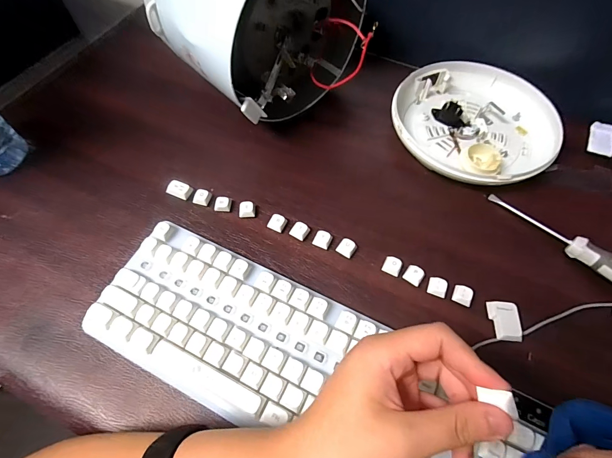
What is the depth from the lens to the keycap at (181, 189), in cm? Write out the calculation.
Edge pixels: (167, 185), (191, 194)
True size across the line of sight ≈ 2.9 cm
Apparent size = sqrt((191 - 167)^2 + (194 - 185)^2) = 26 px
Focal length ≈ 340 px
Depth = focal length * true size / apparent size = 340 * 2.9 / 26 = 37.9 cm
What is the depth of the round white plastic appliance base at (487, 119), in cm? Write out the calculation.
Edge pixels: (391, 120), (562, 121)
True size across the line of sight ≈ 22.2 cm
Apparent size = sqrt((562 - 391)^2 + (121 - 120)^2) = 171 px
Depth = focal length * true size / apparent size = 340 * 22.2 / 171 = 44.1 cm
